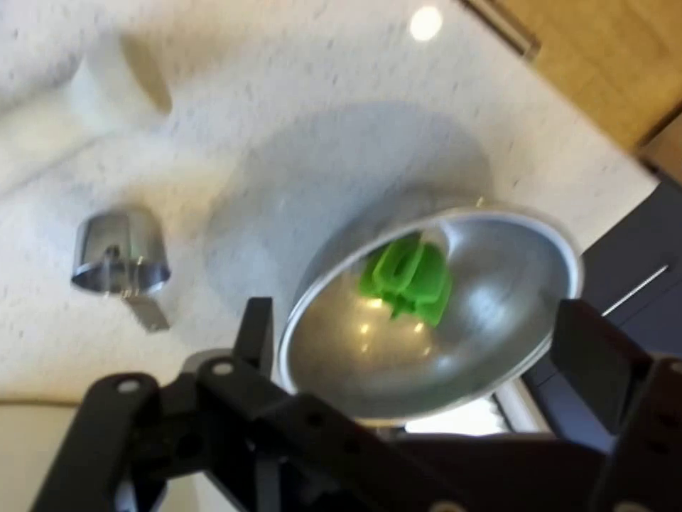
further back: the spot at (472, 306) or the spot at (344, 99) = the spot at (472, 306)
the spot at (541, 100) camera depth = 32.1cm
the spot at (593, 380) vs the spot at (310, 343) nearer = the spot at (593, 380)
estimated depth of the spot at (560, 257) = 31.7cm
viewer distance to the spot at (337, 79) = 28.2cm
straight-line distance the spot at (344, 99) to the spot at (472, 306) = 18.6cm
